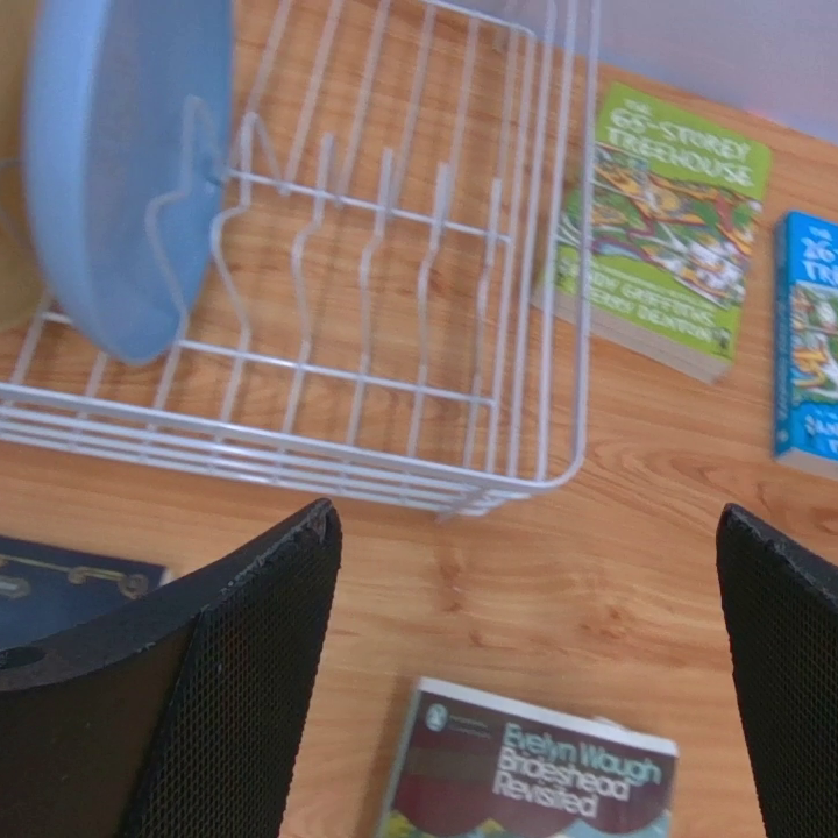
Say whether the blue plate at 150,77 appears up or down from the dark book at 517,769 in the image.
up
With the blue plate at 150,77 fixed, is moving the gripper to the right what it would take to align them?
no
In terms of the image's left and right, which way does the dark book go to reach the blue plate at 150,77?
left
